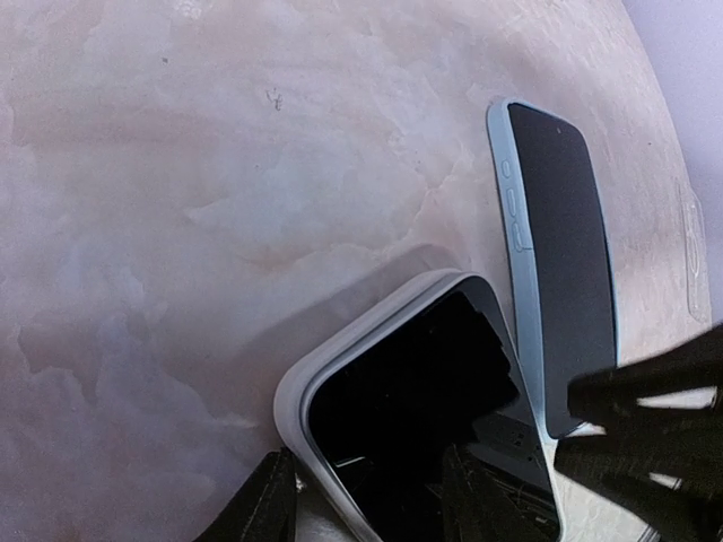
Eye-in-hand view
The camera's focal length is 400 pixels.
Question: What is the Euclidean distance from the gripper fingertips to the phone seen at (x=420, y=378)? Use cm. Reply in plain English.
Answer: About 3.2 cm from the phone seen at (x=420, y=378).

